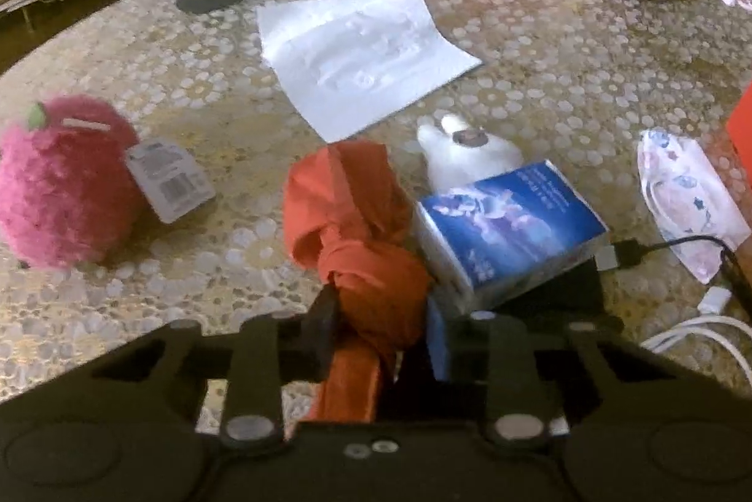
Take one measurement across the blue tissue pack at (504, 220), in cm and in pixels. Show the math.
Real size: about 5.1 cm
Edges: (484, 179), (537, 285)
Size in the image = sqrt((537 - 484)^2 + (285 - 179)^2) = 119 px
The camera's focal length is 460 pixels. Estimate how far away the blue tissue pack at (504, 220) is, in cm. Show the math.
Depth = focal length * real size / size in the image = 460 * 5.1 / 119 = 19.7 cm
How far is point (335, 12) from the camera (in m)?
0.32
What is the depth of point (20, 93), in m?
0.32
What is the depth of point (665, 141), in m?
0.27
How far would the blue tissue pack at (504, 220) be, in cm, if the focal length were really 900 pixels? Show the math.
Depth = focal length * real size / size in the image = 900 * 5.1 / 119 = 38.6 cm
